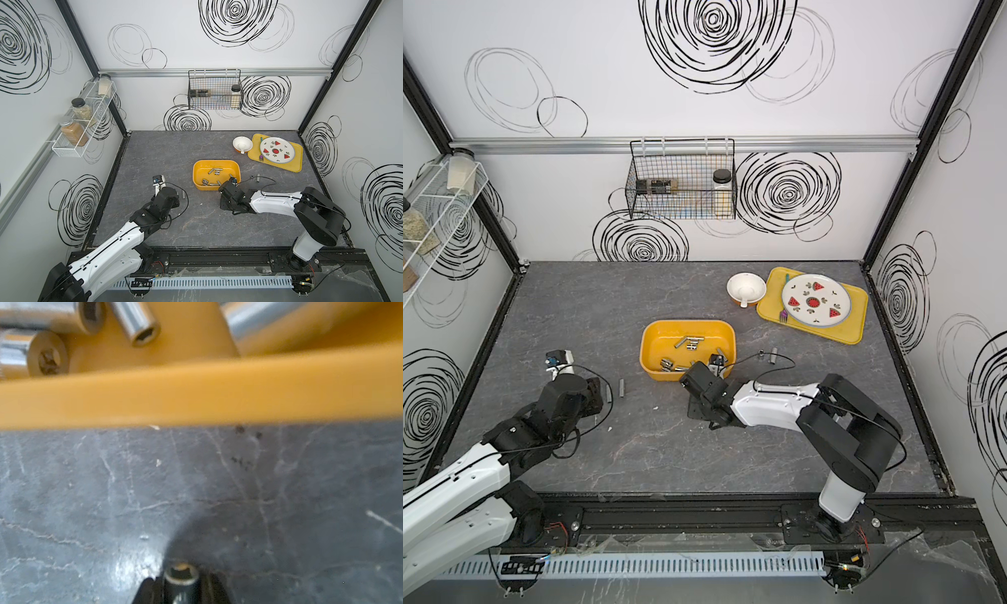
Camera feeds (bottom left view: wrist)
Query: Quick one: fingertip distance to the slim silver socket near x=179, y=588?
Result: 1.1 cm.
